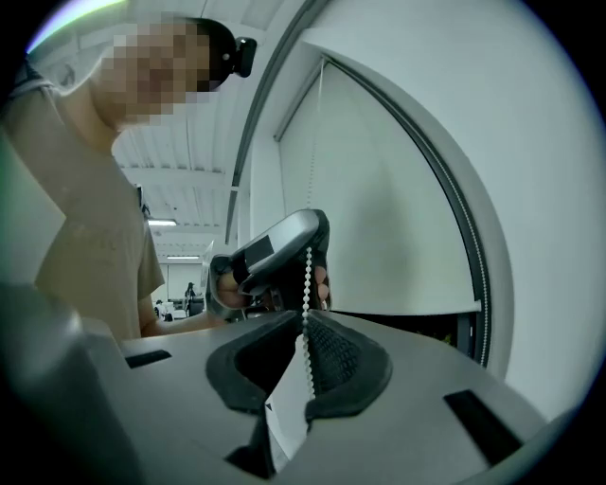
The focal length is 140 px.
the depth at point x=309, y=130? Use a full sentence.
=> In this image, the depth of point x=309, y=130 is roughly 731 mm.
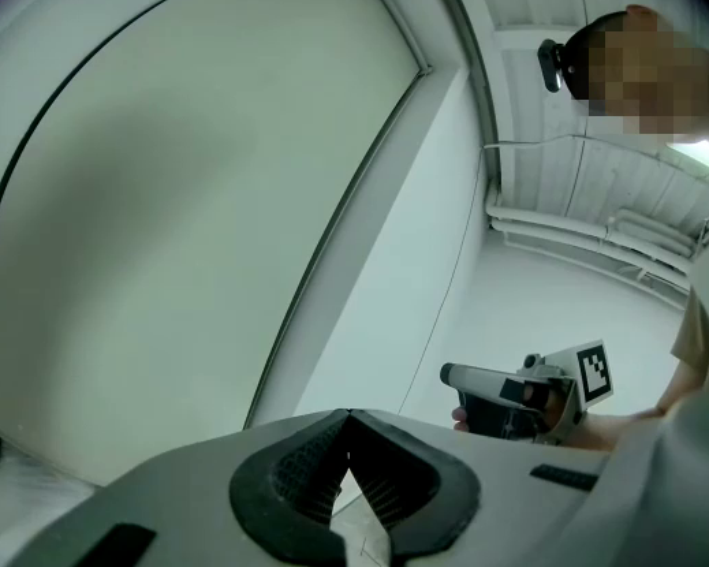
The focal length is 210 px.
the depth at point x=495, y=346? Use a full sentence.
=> In this image, the depth of point x=495, y=346 is roughly 1528 mm.
